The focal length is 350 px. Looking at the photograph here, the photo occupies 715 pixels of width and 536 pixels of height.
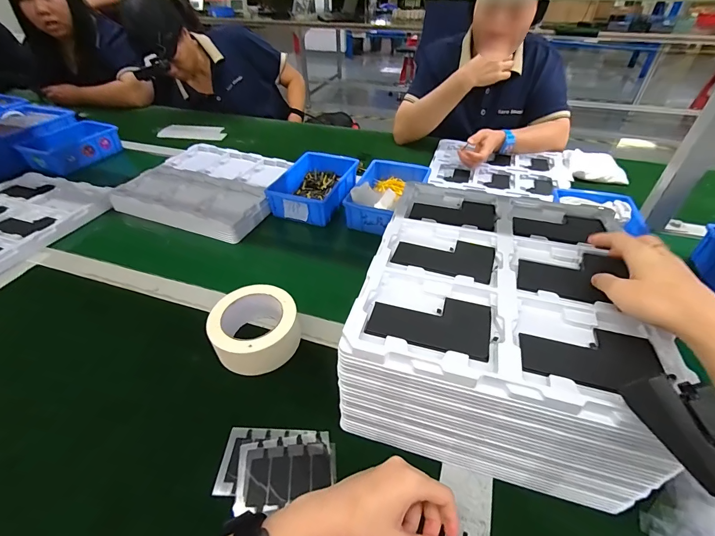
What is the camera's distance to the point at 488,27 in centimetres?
78.5

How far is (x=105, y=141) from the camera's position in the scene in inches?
36.74

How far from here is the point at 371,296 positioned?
33.6 centimetres

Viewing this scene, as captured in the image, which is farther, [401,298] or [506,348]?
[401,298]

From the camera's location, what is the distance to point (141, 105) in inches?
49.78

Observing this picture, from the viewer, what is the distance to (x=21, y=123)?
39.55 inches

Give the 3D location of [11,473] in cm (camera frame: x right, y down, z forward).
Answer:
(-37.4, 22.2, 37.5)

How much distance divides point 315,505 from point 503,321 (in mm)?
221

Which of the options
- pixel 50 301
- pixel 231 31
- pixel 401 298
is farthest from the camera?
pixel 231 31

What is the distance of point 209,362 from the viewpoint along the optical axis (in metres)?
0.427

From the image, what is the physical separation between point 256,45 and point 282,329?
1.084 meters

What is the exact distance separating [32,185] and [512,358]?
1.099 meters

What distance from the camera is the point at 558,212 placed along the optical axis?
1.511 feet

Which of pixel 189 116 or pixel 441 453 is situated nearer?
pixel 441 453

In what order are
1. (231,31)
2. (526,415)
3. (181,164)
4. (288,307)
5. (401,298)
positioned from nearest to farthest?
(526,415), (401,298), (288,307), (181,164), (231,31)

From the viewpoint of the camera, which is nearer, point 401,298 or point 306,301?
point 401,298

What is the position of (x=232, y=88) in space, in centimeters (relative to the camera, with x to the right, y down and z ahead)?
(-43.6, -62.7, 121.3)

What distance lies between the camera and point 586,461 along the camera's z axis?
291 mm

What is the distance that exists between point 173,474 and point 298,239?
1.376ft

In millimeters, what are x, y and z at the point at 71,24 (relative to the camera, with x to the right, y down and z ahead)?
(-987, -839, 1196)

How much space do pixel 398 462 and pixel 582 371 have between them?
171 mm

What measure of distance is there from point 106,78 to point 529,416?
66.50 inches

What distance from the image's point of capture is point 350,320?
0.307m
